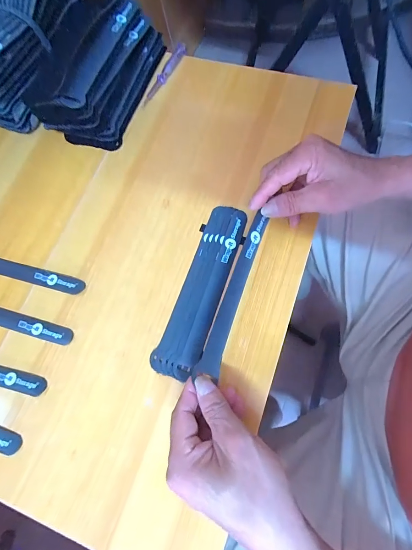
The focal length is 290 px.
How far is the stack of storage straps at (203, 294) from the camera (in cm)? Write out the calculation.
Opposite edges: (237, 209), (165, 376)
True size ≈ 20.5 cm
Size in pixels = √((237 − 165)² + (376 − 209)²) = 182 px
Distance from the camera = focal length × true size / size in pixels = 290 × 20.5 / 182 = 32.7 cm
